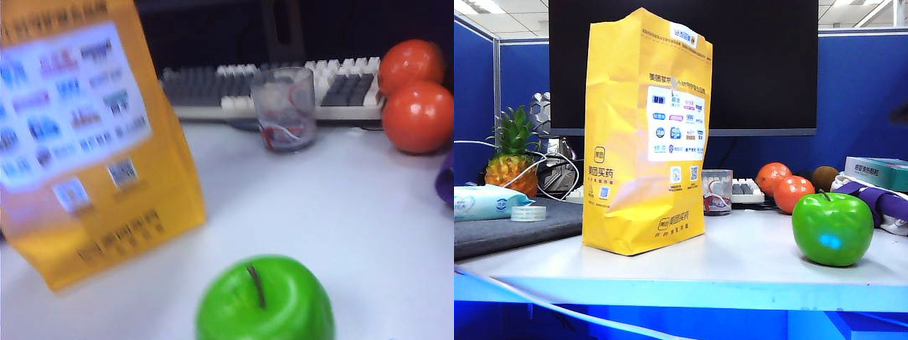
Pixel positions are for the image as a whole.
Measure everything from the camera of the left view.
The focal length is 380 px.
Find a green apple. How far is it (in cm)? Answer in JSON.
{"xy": [264, 327], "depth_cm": 18.5}
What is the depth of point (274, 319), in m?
0.19
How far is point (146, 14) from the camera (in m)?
0.68
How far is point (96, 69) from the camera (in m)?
0.26
